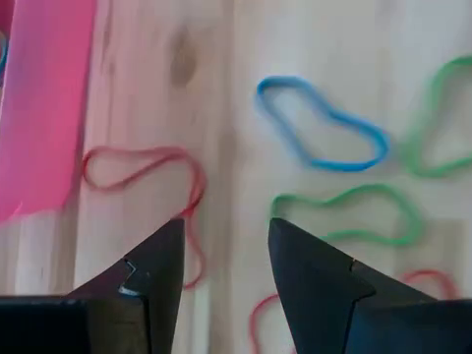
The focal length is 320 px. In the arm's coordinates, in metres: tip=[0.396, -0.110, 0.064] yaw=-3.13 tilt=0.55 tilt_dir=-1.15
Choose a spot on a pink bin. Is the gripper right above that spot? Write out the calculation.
Pink bin: pixel (8, 181)
Spot straight below the gripper: (252, 232)
Gap right in the image ≈ -0.111 m
Gap up in the image ≈ 0.024 m
Image right, in the arm's axes = (cos(yaw), sin(yaw)) = (cos(-3.13), sin(-3.13)) = (-1.000, -0.012)
Image up, in the arm's axes = (-sin(yaw), cos(yaw)) = (0.012, -1.000)
Move = gap right · image right + gap up · image up = -0.111 · (-1.000, -0.012) + 0.024 · (0.012, -1.000) = (0.111, -0.023) m
Goal = tip + move = (0.396, -0.110) + (0.111, -0.023) = (0.507, -0.133) m
Distance to move = √(0.111² + (-0.023)²) = 0.113 m
Lined up (within 0.02 m)? 0.113 ≥ 0.02, so no
